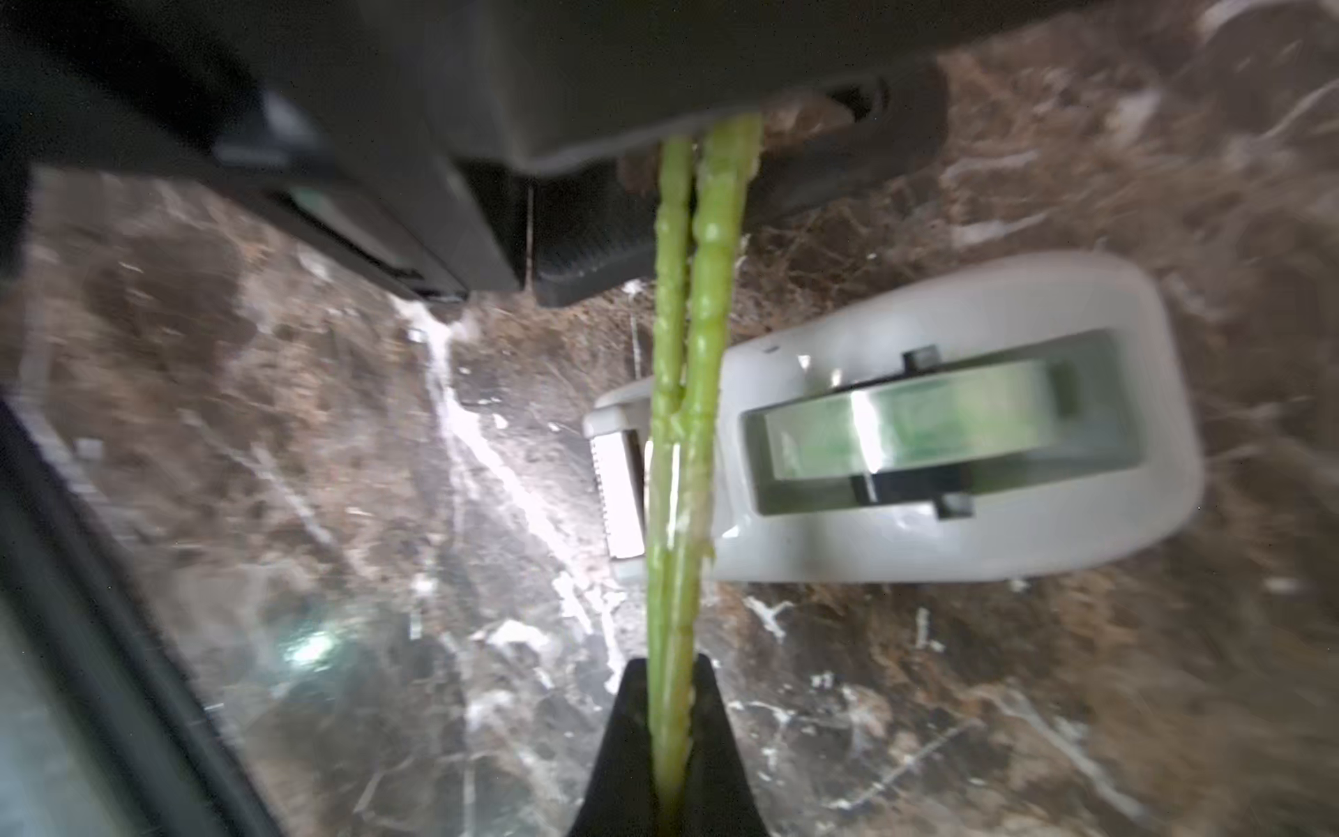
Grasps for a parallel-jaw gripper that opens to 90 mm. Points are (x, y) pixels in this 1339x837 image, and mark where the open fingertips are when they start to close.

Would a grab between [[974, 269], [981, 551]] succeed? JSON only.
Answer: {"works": true}

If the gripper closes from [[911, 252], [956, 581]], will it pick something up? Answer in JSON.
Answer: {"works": true}

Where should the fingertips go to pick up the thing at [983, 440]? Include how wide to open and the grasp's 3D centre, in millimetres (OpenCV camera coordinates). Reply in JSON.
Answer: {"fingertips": [[915, 306], [954, 525]], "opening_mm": 38, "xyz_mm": [49, 0, 85]}

